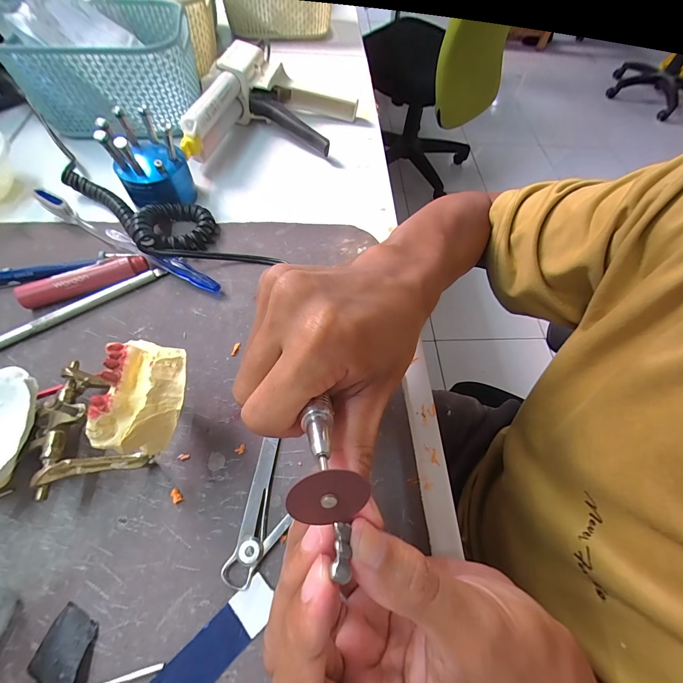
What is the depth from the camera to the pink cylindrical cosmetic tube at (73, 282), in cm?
26.0
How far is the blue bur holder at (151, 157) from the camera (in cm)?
29.8
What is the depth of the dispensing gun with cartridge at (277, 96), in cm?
35.8
